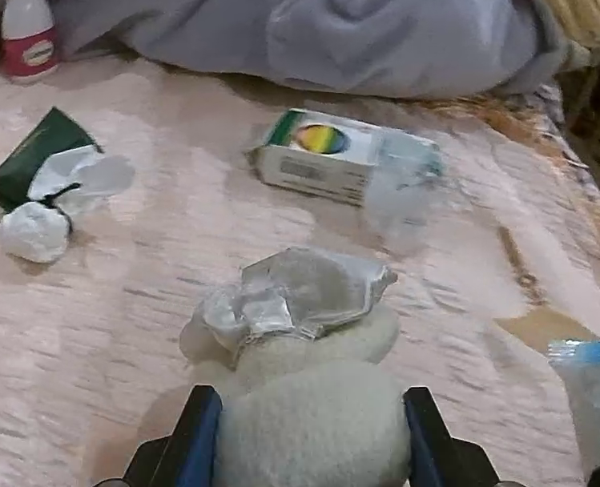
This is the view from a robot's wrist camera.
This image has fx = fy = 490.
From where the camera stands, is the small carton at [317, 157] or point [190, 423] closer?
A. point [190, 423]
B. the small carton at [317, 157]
A
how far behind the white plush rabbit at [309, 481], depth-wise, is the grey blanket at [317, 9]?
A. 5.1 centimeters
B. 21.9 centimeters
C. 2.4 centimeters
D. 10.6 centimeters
B
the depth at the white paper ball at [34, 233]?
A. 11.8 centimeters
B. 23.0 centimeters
B
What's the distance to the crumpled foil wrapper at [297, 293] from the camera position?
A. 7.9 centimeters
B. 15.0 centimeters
B
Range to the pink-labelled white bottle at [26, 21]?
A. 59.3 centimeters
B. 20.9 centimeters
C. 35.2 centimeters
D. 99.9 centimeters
C
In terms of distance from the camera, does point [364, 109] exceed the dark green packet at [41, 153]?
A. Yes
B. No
A
